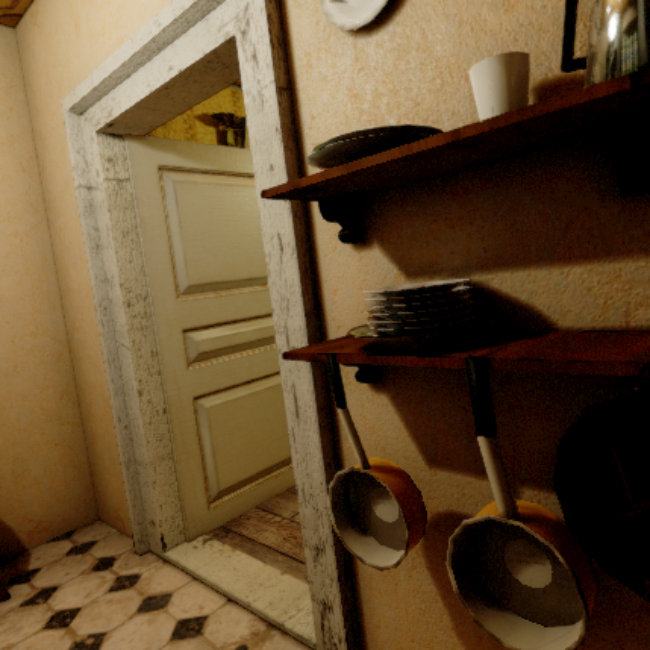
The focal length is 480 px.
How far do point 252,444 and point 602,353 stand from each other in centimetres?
240

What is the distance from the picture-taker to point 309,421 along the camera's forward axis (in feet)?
4.95

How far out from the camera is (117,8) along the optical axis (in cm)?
202

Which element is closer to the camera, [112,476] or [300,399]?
[300,399]

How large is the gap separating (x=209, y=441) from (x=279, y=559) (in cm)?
72

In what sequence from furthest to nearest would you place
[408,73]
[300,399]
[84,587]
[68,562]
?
1. [68,562]
2. [84,587]
3. [300,399]
4. [408,73]

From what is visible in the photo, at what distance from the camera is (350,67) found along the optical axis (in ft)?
4.15

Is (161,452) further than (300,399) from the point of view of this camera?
Yes

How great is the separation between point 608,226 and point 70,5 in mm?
2584

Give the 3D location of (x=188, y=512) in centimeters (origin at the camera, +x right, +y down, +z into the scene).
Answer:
(-70, 98, 259)

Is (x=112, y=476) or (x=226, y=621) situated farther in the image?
(x=112, y=476)

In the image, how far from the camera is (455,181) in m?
1.11

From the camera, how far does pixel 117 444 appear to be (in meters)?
2.58

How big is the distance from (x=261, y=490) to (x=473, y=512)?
1.93 metres

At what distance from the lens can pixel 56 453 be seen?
2.95 meters

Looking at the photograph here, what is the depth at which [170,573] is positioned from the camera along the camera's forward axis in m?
2.40

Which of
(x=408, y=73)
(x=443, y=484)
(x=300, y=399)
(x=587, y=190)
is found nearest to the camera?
(x=587, y=190)

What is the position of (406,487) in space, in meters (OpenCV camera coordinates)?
(0.19, 0.38, 1.13)

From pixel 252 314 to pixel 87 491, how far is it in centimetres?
150

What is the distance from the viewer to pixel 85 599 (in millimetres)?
2292

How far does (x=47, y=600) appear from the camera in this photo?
2326 mm

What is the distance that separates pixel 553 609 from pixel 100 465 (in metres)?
2.69

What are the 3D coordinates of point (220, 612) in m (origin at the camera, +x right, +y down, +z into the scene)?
(-0.42, 1.19, 2.05)
